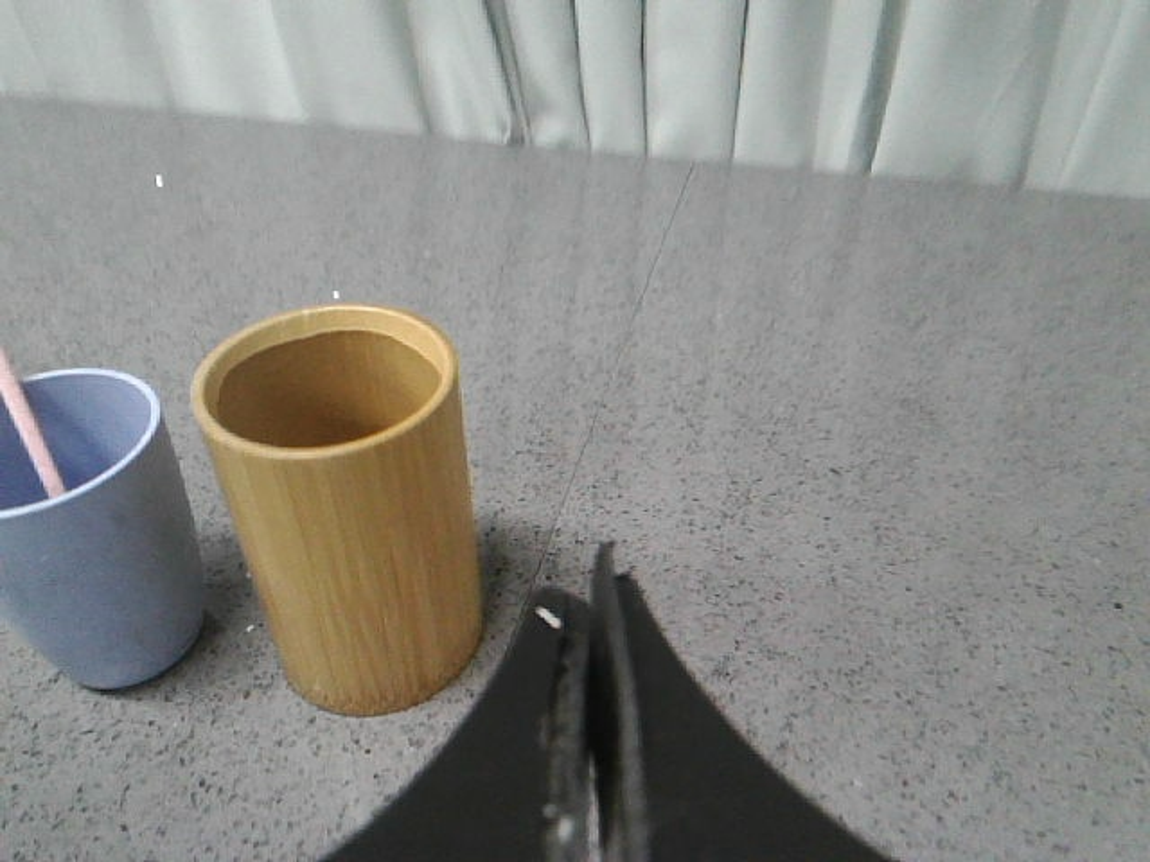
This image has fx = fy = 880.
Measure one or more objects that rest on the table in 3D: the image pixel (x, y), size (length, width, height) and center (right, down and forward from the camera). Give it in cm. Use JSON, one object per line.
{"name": "yellow cup", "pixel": [335, 439], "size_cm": [7.8, 7.6, 12.9], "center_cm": [-7.7, 3.2, 32.0]}

